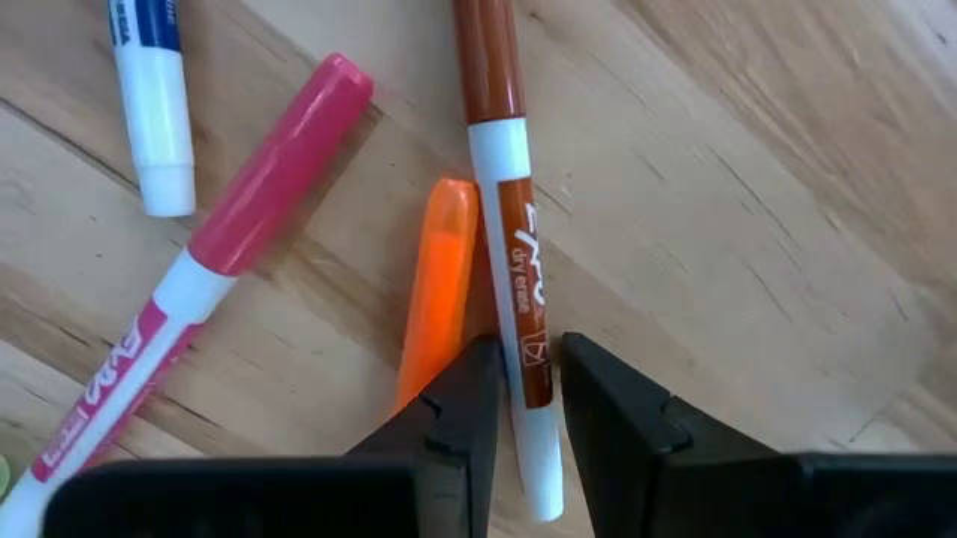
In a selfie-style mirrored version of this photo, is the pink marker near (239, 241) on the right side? Yes.
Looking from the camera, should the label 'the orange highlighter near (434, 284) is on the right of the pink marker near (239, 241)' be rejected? No.
